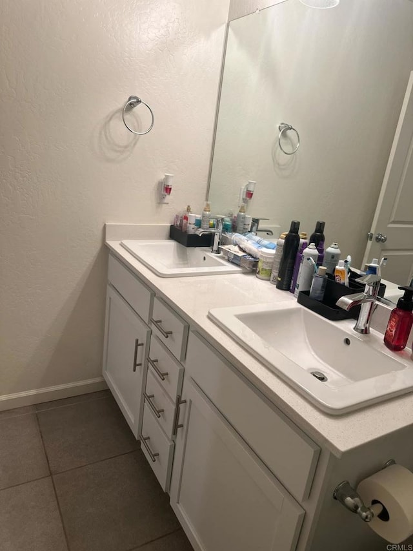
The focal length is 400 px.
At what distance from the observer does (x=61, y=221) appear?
183cm

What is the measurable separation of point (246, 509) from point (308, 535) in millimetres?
215

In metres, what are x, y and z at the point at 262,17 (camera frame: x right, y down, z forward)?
(0.26, -1.22, 1.88)

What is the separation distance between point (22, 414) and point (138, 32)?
1.86m

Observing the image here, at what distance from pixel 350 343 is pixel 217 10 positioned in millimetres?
1686

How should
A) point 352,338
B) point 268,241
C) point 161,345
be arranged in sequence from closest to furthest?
1. point 352,338
2. point 161,345
3. point 268,241

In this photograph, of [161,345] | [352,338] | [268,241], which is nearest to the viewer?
[352,338]

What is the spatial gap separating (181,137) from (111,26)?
1.82 feet

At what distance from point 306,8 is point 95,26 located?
890 mm

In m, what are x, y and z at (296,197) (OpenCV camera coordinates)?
(0.40, -0.34, 1.75)

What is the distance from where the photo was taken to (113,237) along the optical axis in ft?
6.43

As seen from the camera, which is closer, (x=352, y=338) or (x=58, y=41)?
(x=352, y=338)

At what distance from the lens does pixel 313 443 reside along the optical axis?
79cm

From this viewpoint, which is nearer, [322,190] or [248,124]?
[322,190]

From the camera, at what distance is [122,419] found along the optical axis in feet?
6.53

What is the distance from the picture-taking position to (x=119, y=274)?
183 cm

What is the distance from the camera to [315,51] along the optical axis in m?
1.65

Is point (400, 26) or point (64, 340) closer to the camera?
point (400, 26)

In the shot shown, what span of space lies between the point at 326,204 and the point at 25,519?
63.6 inches

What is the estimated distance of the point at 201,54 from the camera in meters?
1.91

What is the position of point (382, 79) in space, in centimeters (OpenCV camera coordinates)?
(58, -64, 131)

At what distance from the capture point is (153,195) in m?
2.00

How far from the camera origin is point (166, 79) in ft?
6.10
